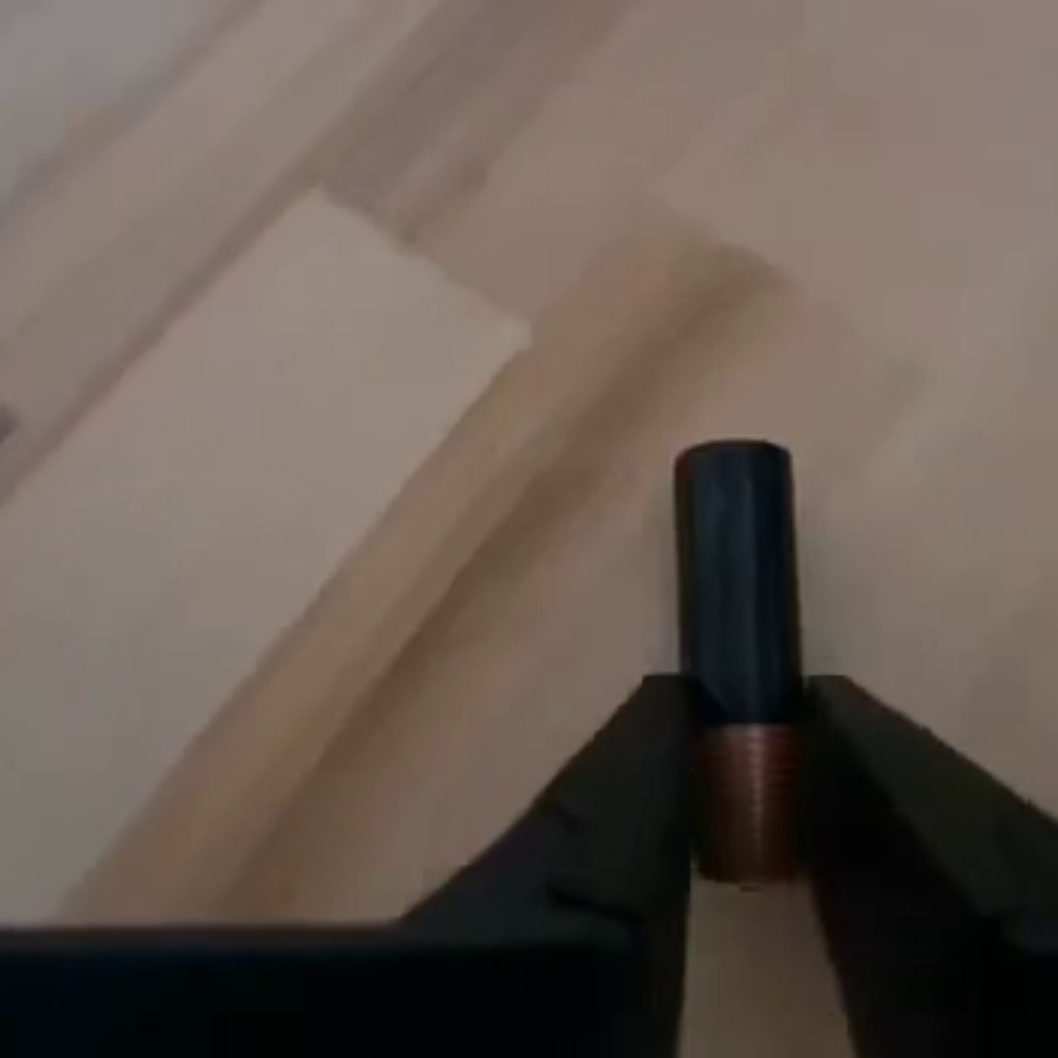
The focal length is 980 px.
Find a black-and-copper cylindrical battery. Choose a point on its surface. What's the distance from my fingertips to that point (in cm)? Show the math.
Where the fingertips would meet: at (739, 722), depth: about 11.0 cm
Black-and-copper cylindrical battery: at (733, 471), depth: about 10.8 cm
Ahead = object depth - fingertip depth = 10.8 - 11.0 = -0.2 cm
Right of the fingertips: about -0.1 cm
Down from the fingertips: about -2.8 cm
Total distance = sqrt(ahead^2 + right^2 + down^2) = sqrt((-0.2)^2 + (-0.1)^2 + (-2.8)^2) = 2.8 cm
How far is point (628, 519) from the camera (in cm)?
12.3
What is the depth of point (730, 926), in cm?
11.0
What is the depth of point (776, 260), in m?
0.132
